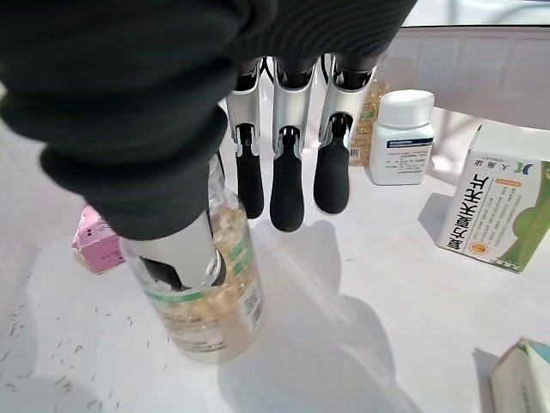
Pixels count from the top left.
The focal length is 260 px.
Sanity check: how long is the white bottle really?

7.4 centimeters

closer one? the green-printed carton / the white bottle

the green-printed carton

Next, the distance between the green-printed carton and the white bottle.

8.9 centimeters

